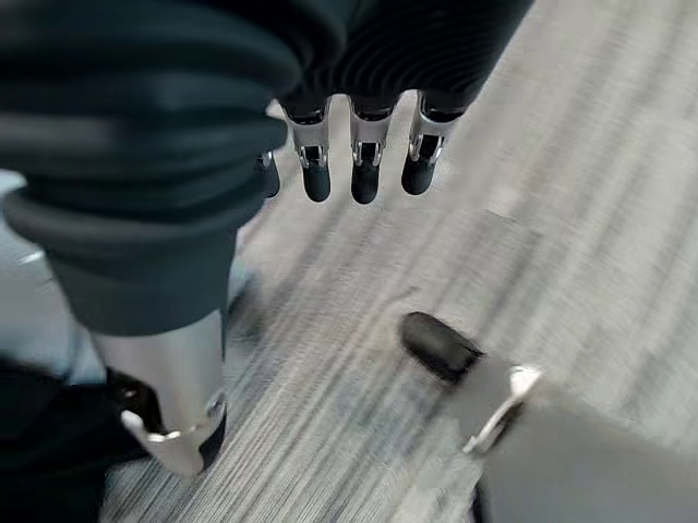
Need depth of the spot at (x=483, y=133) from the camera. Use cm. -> 56.5 cm
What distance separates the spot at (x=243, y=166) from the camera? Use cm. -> 6.2 cm
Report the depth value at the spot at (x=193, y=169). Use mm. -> 52 mm
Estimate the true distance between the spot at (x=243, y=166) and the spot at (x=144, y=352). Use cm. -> 3.9 cm
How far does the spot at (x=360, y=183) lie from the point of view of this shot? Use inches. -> 7.2 in
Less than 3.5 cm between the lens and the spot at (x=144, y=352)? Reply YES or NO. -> NO
